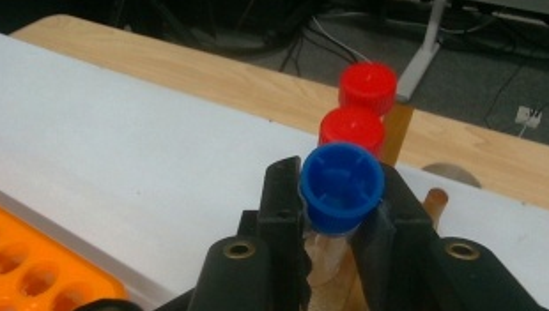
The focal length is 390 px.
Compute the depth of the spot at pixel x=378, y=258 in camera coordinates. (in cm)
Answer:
Around 7.9 cm.
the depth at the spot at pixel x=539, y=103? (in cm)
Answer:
131.2 cm or so.
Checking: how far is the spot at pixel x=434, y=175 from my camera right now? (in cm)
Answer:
I'd say 27.9 cm.
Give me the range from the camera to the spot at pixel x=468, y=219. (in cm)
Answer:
Roughly 24.8 cm.
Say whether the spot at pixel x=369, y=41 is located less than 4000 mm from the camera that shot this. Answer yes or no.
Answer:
yes
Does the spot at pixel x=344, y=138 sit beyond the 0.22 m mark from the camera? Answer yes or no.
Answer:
no
